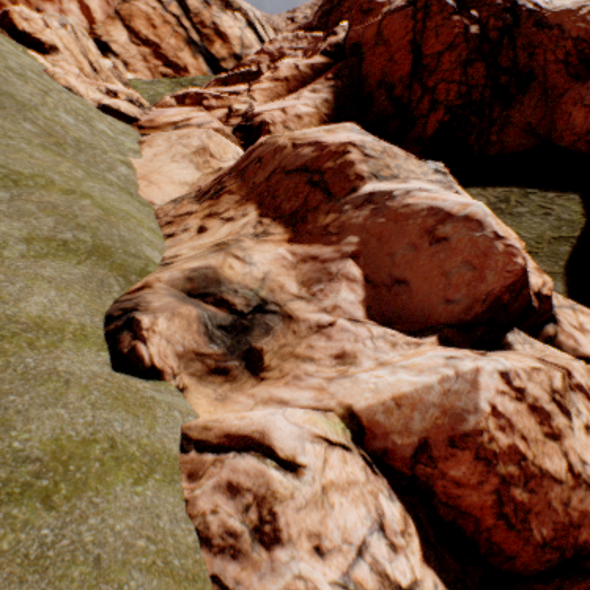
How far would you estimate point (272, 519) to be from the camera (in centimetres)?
771

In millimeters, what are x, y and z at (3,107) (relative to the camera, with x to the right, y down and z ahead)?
(-10044, -6488, 16277)

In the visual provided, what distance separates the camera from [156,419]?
9187 mm

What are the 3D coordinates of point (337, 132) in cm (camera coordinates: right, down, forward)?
(143, -555, 1658)

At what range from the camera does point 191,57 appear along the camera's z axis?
48780mm

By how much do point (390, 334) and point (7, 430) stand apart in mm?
7356

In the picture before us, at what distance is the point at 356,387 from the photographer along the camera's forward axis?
33.0 ft

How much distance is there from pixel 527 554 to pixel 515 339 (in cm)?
424

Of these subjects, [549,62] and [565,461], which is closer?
[565,461]

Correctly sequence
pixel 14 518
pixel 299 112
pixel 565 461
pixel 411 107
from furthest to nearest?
pixel 411 107 > pixel 299 112 > pixel 565 461 > pixel 14 518

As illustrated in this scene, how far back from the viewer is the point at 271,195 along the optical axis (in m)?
15.5

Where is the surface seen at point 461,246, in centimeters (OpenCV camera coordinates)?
(384, -120, 1177)

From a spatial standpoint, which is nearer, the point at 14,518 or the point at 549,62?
the point at 14,518

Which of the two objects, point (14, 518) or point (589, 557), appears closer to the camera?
point (14, 518)

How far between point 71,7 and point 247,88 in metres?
22.3

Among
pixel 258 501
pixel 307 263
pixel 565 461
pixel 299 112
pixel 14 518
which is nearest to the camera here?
pixel 14 518

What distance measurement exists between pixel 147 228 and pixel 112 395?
780cm

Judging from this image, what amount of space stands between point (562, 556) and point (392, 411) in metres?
3.68

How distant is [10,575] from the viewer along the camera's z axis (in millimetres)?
6088

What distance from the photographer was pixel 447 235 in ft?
39.5

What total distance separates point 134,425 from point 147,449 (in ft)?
1.59

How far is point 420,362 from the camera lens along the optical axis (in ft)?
33.6

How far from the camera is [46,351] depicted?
8904 millimetres
